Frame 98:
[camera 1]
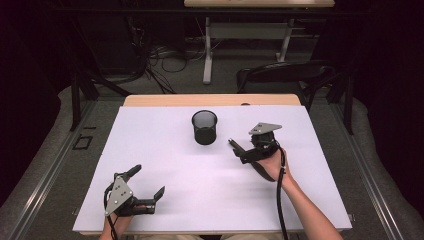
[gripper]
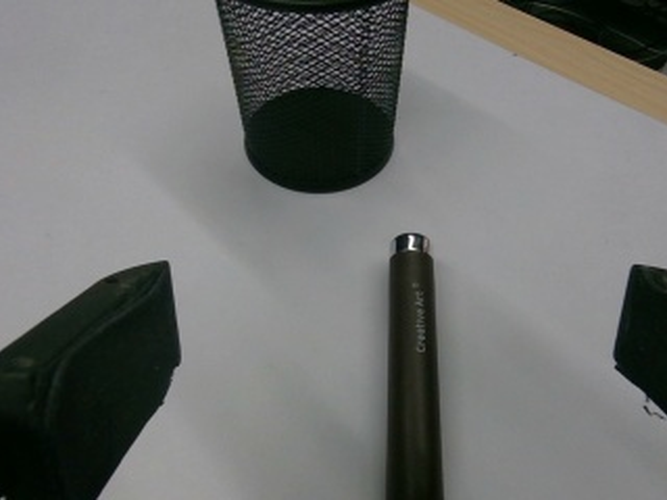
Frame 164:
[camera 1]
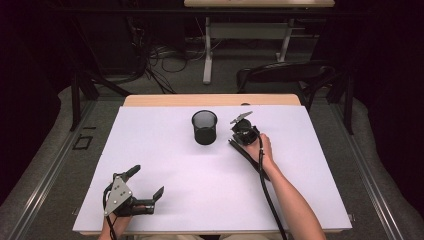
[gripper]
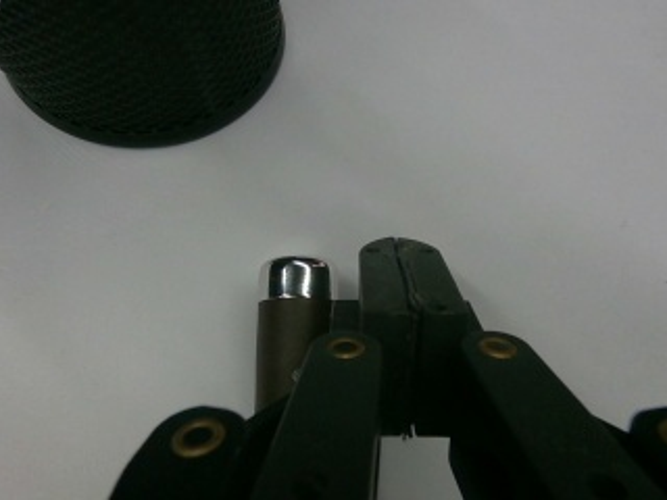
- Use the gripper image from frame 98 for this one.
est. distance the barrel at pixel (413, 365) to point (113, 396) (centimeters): 11.4
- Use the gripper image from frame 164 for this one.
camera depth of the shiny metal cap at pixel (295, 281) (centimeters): 9.6
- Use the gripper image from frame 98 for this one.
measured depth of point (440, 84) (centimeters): 28.9
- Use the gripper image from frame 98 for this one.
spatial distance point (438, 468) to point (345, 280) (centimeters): 8.7
